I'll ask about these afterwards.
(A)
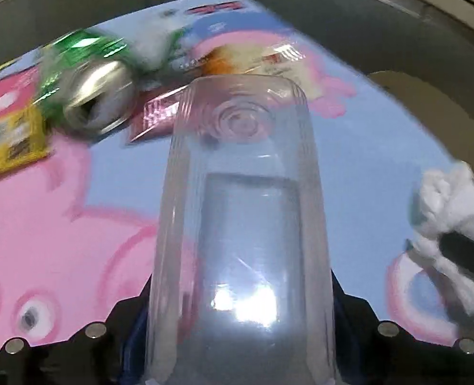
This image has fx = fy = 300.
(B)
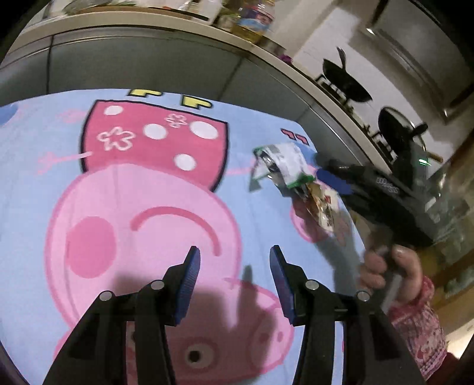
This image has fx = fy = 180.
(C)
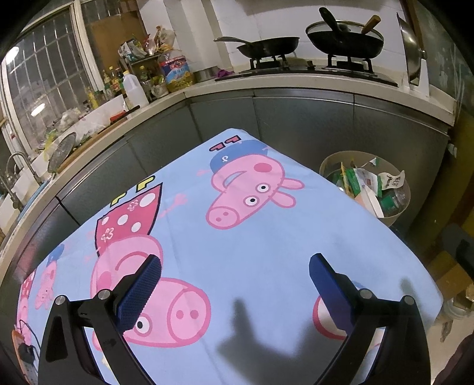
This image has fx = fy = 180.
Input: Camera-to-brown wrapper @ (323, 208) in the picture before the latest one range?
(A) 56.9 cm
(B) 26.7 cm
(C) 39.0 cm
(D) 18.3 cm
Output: (B)
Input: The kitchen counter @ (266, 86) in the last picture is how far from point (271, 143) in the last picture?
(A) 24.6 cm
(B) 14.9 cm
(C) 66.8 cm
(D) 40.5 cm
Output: (A)
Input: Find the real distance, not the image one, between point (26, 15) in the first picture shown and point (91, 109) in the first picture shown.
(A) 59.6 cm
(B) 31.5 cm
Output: (A)
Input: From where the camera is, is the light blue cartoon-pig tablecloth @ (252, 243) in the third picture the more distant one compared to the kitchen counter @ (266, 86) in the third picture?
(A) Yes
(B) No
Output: (B)
